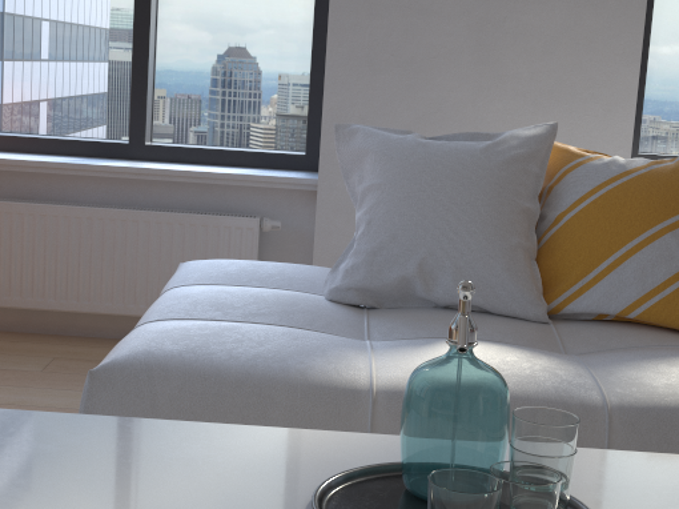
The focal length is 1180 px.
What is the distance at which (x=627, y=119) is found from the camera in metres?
3.80

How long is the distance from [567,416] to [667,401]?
77 centimetres

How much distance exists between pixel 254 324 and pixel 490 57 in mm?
1697

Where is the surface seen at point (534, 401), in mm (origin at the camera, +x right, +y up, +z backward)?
(341, -257, -2073)

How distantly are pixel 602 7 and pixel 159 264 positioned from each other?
1653mm

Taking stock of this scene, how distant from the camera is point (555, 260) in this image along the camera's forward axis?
2.68 m

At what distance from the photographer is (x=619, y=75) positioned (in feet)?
12.4

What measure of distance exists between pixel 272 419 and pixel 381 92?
1.93 meters

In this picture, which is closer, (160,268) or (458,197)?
(458,197)

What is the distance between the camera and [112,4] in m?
4.20

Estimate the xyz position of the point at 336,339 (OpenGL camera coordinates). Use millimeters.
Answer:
(-7, -167, -2328)

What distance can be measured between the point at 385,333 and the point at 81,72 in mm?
2183

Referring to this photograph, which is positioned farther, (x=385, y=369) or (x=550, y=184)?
(x=550, y=184)

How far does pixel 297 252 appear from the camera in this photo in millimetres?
4017

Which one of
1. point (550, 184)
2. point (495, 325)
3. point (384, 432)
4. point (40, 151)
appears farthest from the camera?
point (40, 151)

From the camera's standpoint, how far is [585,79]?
3.78 metres

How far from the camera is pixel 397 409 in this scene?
2058 mm

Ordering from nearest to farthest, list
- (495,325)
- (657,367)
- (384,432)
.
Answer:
(384,432), (657,367), (495,325)

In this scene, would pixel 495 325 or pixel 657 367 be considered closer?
pixel 657 367

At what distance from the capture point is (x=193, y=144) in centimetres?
428

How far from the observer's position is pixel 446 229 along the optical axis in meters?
2.64

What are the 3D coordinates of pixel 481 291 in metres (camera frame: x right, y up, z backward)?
(0.31, -0.08, -2.63)

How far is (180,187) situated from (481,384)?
273 cm
